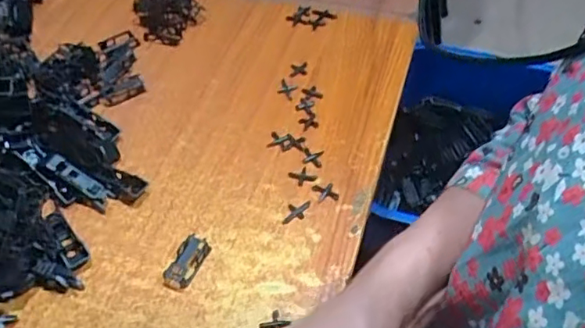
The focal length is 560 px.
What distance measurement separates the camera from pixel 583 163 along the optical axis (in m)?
0.25

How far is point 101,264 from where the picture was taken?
0.43m

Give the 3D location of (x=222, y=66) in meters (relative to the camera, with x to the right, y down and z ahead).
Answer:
(-0.072, -0.100, 0.580)

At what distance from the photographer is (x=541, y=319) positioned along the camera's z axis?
0.792 feet

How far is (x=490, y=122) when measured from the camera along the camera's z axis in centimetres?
112.5

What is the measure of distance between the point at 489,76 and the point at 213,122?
815mm

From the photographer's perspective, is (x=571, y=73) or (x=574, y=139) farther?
(x=571, y=73)

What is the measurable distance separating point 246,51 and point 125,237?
0.25 metres

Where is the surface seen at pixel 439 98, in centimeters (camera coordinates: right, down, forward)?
(30.1, -13.3, 114.9)

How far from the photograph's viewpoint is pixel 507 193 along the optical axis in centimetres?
30.1

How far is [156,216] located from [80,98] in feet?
0.54

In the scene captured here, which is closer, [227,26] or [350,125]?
[350,125]

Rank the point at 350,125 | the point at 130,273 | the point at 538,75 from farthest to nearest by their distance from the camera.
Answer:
the point at 538,75, the point at 350,125, the point at 130,273

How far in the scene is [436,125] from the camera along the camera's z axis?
114.4 centimetres

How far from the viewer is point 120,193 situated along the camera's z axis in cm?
47.0

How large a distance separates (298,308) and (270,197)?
102mm

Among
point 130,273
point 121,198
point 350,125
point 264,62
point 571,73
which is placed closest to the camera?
point 571,73

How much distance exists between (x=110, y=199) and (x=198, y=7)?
27.0cm

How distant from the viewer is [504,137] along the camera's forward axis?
409mm

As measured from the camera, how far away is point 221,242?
0.44 metres

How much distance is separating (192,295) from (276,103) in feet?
0.69

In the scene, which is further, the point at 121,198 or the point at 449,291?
the point at 121,198

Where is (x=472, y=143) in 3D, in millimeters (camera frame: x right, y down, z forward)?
(348, -40, 1087)
